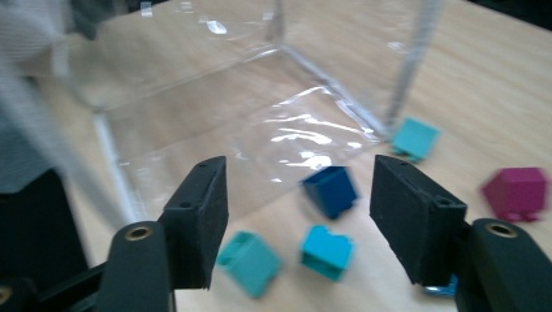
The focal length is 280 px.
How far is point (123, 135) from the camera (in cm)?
29.4
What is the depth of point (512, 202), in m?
0.213
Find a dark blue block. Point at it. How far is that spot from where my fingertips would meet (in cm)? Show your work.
Where the fingertips would meet: at (297, 172), depth ≈ 11.2 cm
Dark blue block: at (332, 190), depth ≈ 21.8 cm
Ahead = object depth − fingertip depth = 21.8 − 11.2 = 10.6 cm
Right of the fingertips ≈ 3.5 cm
Down from the fingertips ≈ 2.0 cm
Total distance = √(ahead² + right² + down²) = √(10.6² + 3.5² + 2.0²) = 11.3 cm
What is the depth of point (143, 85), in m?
0.346
